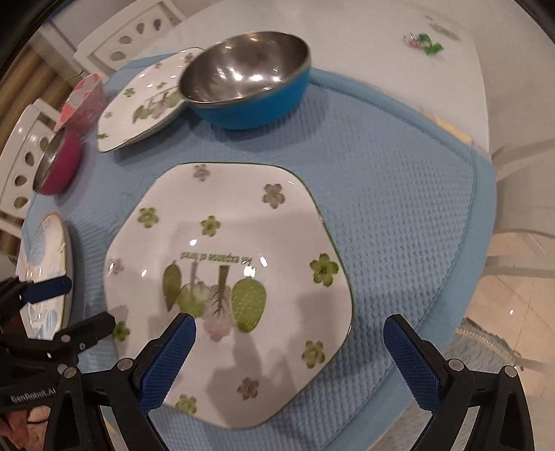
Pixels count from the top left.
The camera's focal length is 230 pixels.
Checking: how far is the spot at column 423, row 113 from my camera right now? Measure in millimetres. Answer: 178
Is the spot at column 294, row 51 at a shallower depth than the spot at column 281, row 297? Answer: No.
The spot at column 225, row 56 or the spot at column 441, row 299, which one's closer? Answer: spot at column 441, row 299
Work out how far the spot at column 423, row 113 is from the spot at column 366, row 333. Measure in millimetres. Answer: 212
How far is the spot at column 444, row 247 from me, looking through this camera? Measure in millimetres. Answer: 132
Give the depth of the spot at column 366, row 333 relative to the camera. Measure in millimetres. Answer: 124
